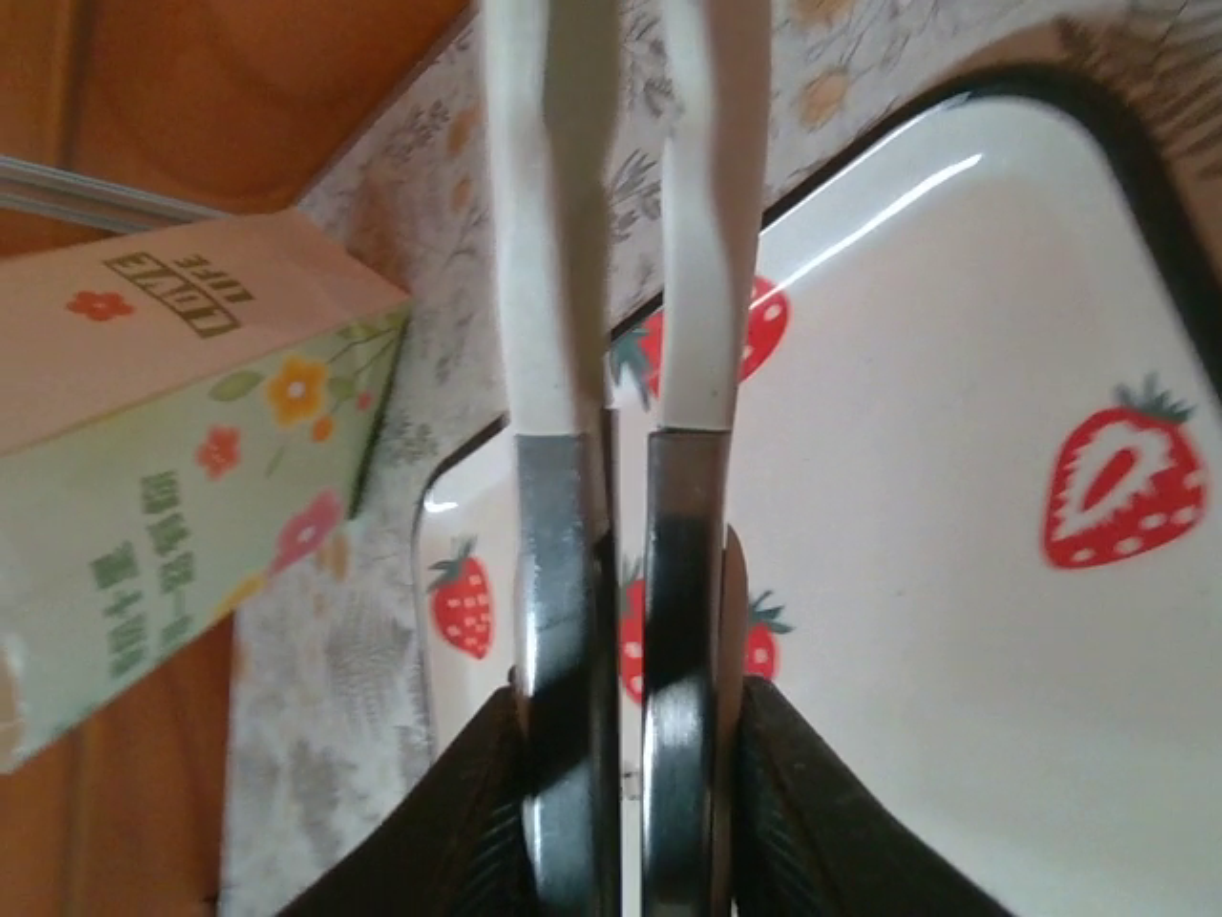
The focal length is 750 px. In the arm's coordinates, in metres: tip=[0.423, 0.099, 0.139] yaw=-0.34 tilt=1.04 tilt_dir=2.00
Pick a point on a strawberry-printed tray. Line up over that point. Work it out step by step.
Strawberry-printed tray: at (978, 520)
Where the gripper would land: (1031, 664)
Offset right in the image ≈ -0.008 m
Offset up in the image ≈ 0.034 m
Image right, in the arm's axes = (cos(yaw), sin(yaw)) = (cos(-0.34), sin(-0.34)) = (0.943, -0.333)
Image up, in the arm's axes = (-sin(yaw), cos(yaw)) = (0.333, 0.943)
Move = offset right × image right + offset up × image up = -0.008 × (0.943, -0.333) + 0.034 × (0.333, 0.943) = (0.004, 0.035) m
Goal = tip + move = (0.423, 0.099) + (0.004, 0.035) = (0.427, 0.134) m
Distance to move = √(0.004² + 0.035²) = 0.035 m
Lined up already (within 0.02 m)? 0.035 ≥ 0.02, so no
